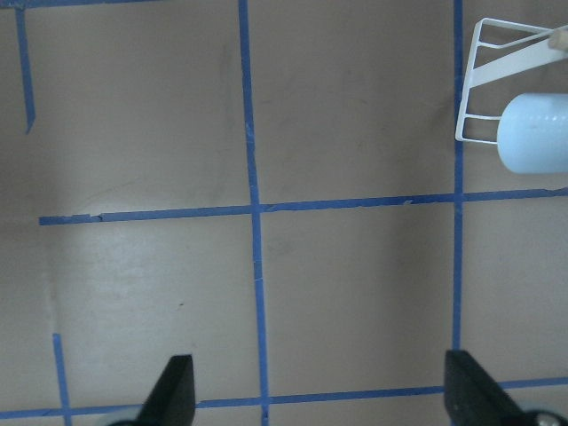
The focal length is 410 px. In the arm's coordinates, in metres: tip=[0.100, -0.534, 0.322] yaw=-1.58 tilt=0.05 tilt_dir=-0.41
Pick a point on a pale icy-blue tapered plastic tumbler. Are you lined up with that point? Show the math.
Pale icy-blue tapered plastic tumbler: pixel (536, 133)
Spot straight below the gripper: (291, 243)
Gap right in the image ~ 0.211 m
Gap up in the image ~ 0.108 m
Image right, in the arm's axes = (cos(yaw), sin(yaw)) = (cos(-1.58), sin(-1.58)) = (-0.009, -1.000)
Image up, in the arm's axes = (-sin(yaw), cos(yaw)) = (1.000, -0.009)
Move = gap right * image right + gap up * image up = 0.211 * (-0.009, -1.000) + 0.108 * (1.000, -0.009) = (0.106, -0.212) m
Target = tip + move = (0.100, -0.534) + (0.106, -0.212) = (0.206, -0.746) m
Length of the move = sqrt(0.106**2 + (-0.212)**2) = 0.237 m
Lined up (within 0.02 m)? 0.237 >= 0.02, so no
